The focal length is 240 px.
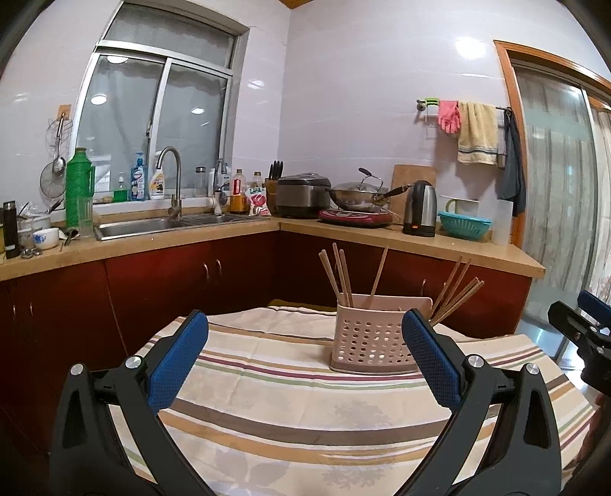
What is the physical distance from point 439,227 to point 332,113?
3.419 ft

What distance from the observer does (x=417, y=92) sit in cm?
108.5

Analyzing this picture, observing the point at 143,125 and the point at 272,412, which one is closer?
the point at 272,412

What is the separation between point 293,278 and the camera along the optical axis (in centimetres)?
111.6

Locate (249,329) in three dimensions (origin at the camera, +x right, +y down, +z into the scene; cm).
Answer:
(-14.1, 20.7, 55.1)

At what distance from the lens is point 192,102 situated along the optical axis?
1264 mm

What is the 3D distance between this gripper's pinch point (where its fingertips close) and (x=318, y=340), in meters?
0.422

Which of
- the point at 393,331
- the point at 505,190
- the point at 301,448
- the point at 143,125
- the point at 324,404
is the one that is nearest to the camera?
the point at 301,448

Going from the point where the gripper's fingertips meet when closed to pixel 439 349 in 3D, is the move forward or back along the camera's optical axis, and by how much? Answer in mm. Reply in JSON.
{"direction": "back", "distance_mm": 54}

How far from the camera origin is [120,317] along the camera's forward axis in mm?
549

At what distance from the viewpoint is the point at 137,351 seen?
59.5 centimetres

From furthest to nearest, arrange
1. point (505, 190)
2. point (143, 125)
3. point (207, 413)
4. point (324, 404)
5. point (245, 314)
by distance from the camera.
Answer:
point (143, 125)
point (505, 190)
point (245, 314)
point (324, 404)
point (207, 413)

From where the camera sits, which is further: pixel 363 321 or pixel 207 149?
pixel 207 149

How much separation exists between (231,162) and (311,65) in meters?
1.038

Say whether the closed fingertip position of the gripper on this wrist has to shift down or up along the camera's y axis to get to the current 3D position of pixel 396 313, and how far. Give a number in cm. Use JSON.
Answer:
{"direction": "down", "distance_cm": 7.5}

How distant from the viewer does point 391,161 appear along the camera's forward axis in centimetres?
128.7

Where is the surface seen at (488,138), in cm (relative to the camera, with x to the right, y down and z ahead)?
(94.0, -55.9, 84.5)

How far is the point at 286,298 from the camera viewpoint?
1.164 meters

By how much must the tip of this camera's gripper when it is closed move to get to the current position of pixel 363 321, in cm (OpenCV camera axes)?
(9.6, 9.0, 24.2)

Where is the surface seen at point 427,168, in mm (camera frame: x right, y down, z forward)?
(677, -439, 1147)

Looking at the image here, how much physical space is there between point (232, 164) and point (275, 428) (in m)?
1.530

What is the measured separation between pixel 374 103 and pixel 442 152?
542mm

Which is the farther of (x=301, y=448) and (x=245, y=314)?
(x=245, y=314)

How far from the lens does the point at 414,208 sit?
0.870m

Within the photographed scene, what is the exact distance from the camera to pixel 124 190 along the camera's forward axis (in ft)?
3.071

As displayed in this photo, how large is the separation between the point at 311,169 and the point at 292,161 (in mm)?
189

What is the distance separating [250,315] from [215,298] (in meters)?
0.302
